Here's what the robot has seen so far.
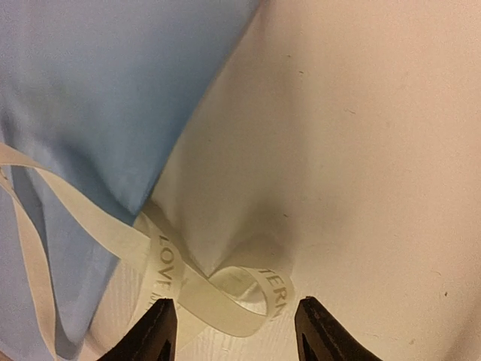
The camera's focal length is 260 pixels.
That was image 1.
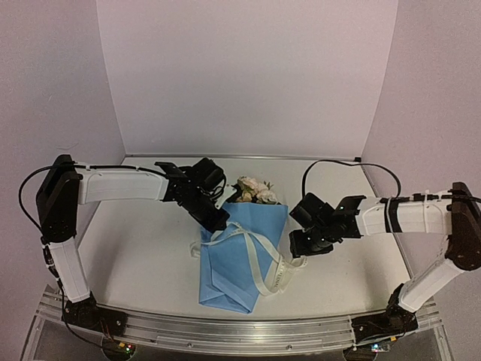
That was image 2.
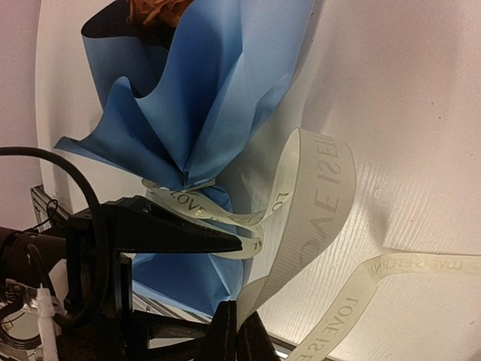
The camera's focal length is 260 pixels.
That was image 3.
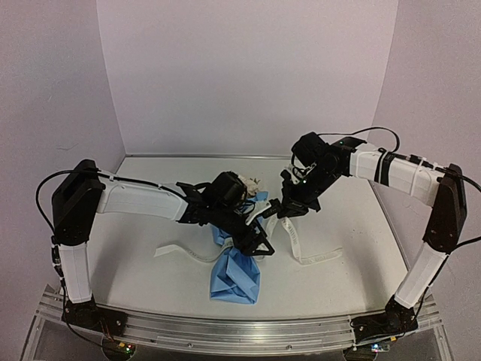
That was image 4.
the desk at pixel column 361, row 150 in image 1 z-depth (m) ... 0.151
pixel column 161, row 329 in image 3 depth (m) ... 0.172
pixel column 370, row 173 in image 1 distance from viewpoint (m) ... 0.151
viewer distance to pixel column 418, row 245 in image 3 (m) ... 0.189
